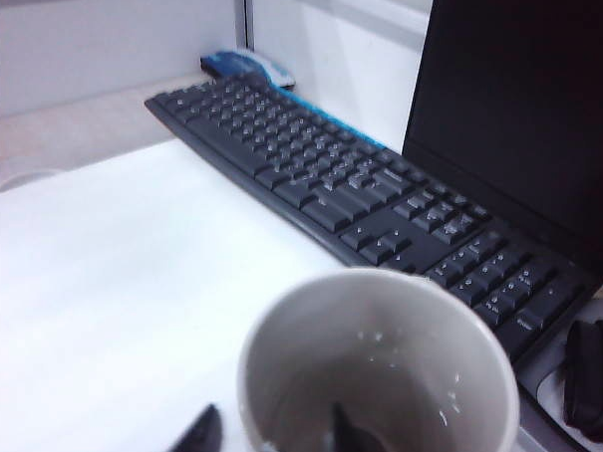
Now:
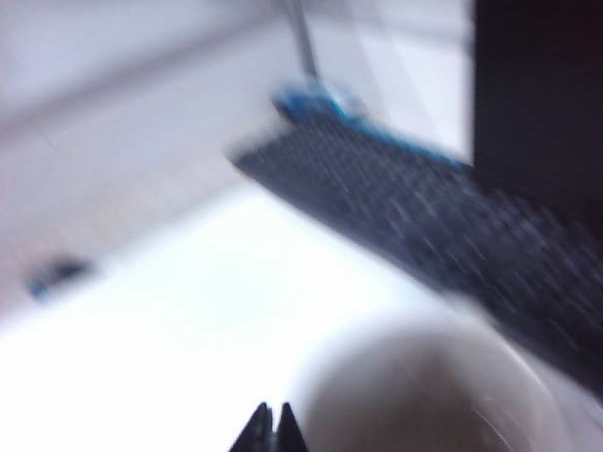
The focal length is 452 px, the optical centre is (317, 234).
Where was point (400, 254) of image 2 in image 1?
[318, 217]
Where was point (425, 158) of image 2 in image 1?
[352, 134]
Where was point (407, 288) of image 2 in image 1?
[319, 253]
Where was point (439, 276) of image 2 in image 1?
[354, 242]
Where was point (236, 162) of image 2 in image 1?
[146, 102]
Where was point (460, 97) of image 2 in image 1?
[390, 89]
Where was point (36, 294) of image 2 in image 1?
out of view
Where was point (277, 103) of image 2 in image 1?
[203, 59]
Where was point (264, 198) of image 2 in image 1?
[178, 145]
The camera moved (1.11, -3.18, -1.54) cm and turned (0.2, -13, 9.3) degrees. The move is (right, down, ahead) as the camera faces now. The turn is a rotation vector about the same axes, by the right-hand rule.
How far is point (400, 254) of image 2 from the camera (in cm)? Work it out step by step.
Same point in image 1: (318, 217)
Lens distortion: small
Corrected for the turn = (318, 217) rotated by (-0.2, 13, -9.3) degrees = (419, 210)
Disparity in y = 210 - 254 = -44 px
Pixels from centre = 210 - 234 = -24 px
Depth = (focal length * move down - pixels from centre * move ahead) / disparity = (452 * (-3.18) - (-24) * (-1.54)) / (-44) = (-1437.36 - 36.96) / (-44) = -1474.32 / (-44) = 33.5 cm
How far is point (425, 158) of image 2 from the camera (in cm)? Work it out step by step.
Same point in image 1: (352, 134)
Lens distortion: small
Corrected for the turn = (352, 134) rotated by (-0.2, 13, -9.3) degrees = (441, 119)
Disparity in y = 119 - 158 = -39 px
Pixels from centre = 119 - 234 = -115 px
Depth = (focal length * move down - pixels from centre * move ahead) / disparity = (452 * (-3.18) - (-115) * (-1.54)) / (-39) = (-1437.36 - 177.1) / (-39) = -1614.46 / (-39) = 41.4 cm
